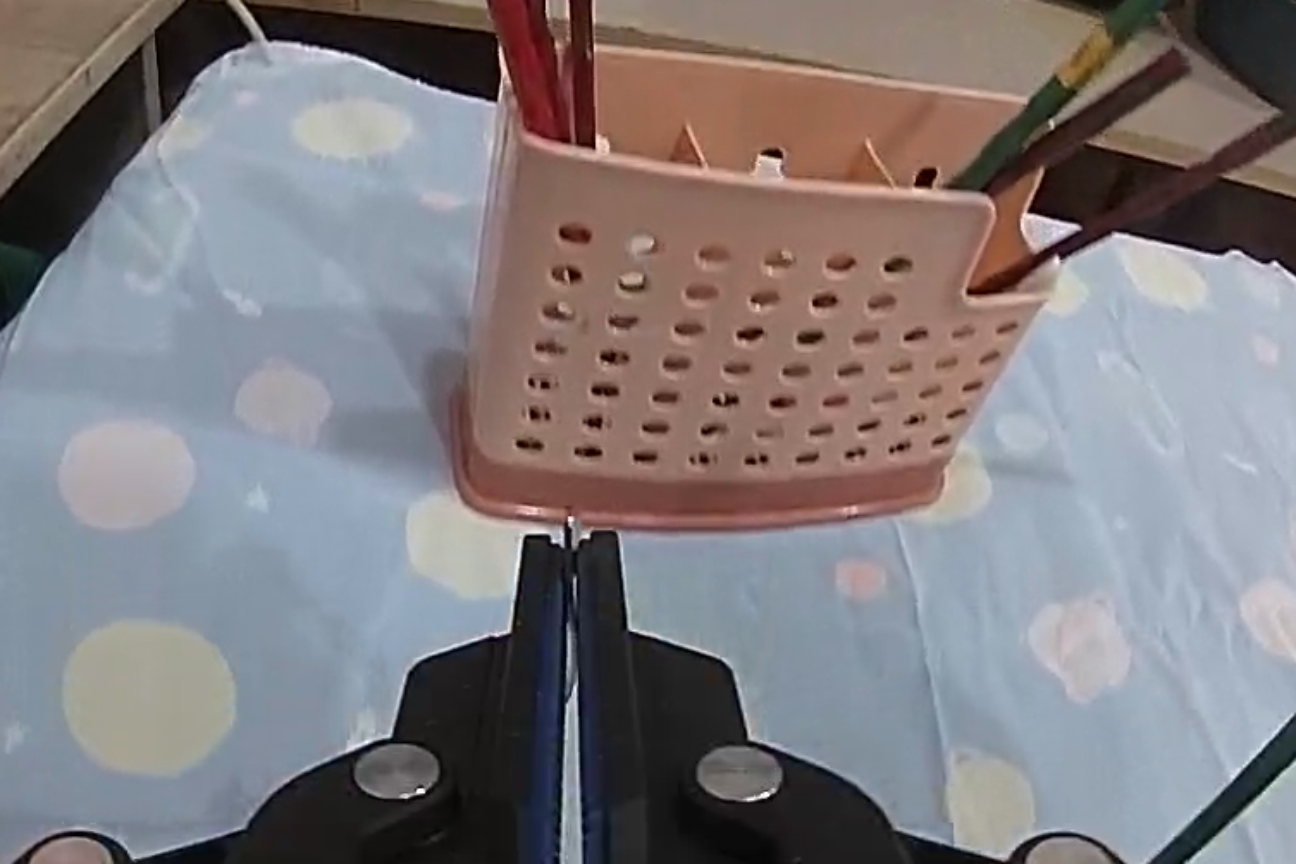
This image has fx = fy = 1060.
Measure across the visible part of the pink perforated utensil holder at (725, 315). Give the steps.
Real size: about 15.8 cm
Opposite edges: (727, 527), (792, 67)
Size in pixels = sqrt((792 - 727)^2 + (527 - 67)^2) = 465 px
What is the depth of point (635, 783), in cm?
8.1
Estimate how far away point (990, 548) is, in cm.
36.7
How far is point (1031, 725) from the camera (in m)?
0.306
